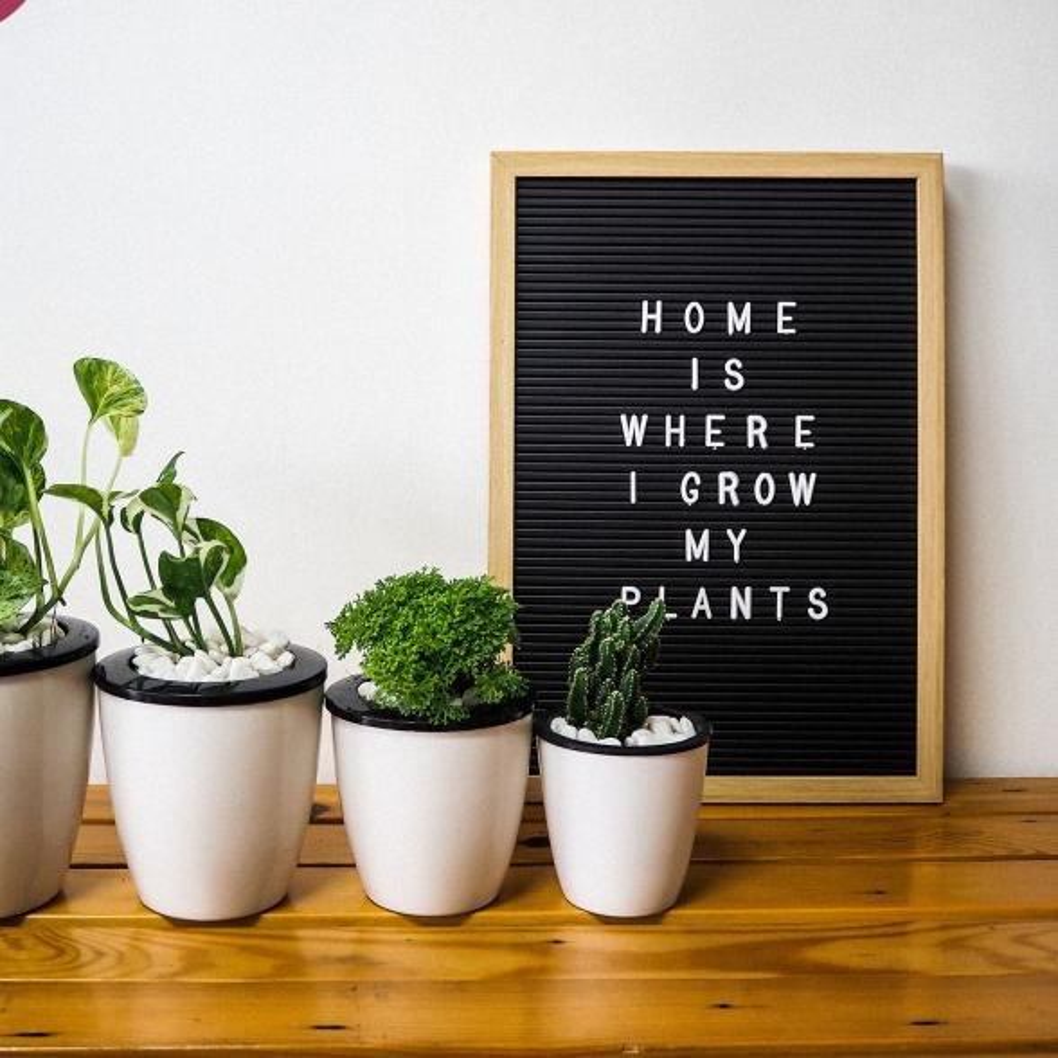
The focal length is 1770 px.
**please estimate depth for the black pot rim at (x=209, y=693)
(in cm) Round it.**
100 cm

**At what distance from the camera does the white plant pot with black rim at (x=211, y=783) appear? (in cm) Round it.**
101 cm

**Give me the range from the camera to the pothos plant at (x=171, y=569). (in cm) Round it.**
103 cm

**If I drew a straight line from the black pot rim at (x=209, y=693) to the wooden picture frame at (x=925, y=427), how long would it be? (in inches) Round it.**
21 in

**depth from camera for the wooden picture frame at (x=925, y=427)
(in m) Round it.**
1.22 m

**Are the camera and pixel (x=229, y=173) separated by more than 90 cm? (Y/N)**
Y

